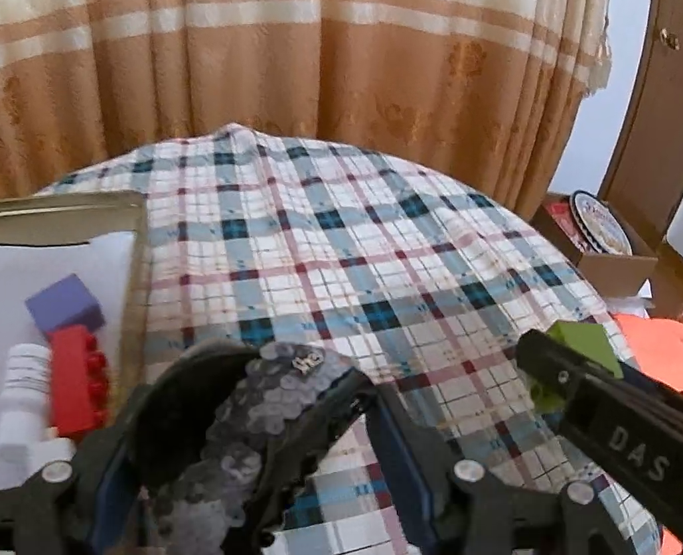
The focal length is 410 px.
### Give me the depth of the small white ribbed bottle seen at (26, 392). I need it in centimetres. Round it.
The depth is 14 cm.

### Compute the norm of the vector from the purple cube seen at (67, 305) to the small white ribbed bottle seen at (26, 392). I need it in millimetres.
Roughly 72 mm.

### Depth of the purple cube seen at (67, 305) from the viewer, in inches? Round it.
The depth is 8 in.

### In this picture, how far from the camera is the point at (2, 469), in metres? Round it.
The point at (2, 469) sits about 0.13 m away.

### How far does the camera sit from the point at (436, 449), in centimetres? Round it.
Depth: 9 cm.

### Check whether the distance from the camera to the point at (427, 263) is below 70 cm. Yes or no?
yes

